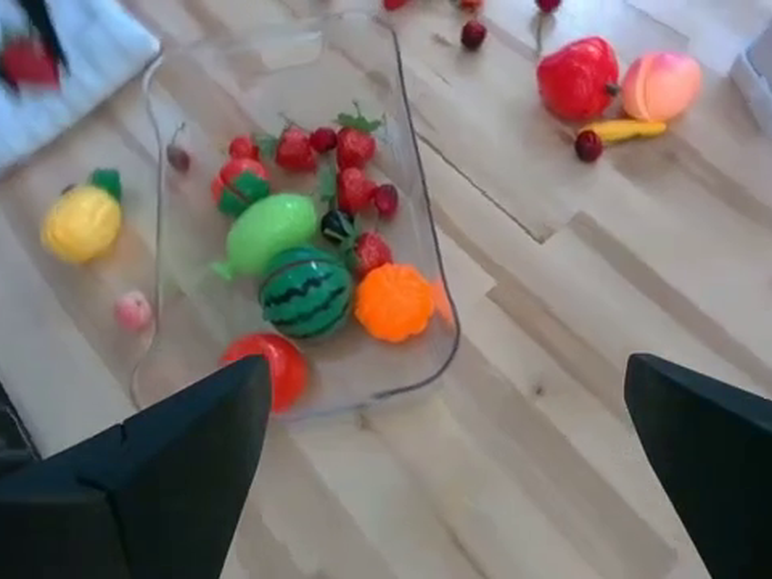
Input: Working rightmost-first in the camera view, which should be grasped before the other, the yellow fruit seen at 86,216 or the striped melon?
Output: The striped melon.
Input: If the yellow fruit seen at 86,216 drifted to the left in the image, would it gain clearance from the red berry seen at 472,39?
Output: Yes.
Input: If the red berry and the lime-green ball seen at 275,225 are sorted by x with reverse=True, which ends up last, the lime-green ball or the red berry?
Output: The lime-green ball.
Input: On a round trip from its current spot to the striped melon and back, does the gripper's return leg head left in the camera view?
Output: No.
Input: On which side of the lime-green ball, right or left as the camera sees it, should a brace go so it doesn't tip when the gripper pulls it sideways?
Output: Right.
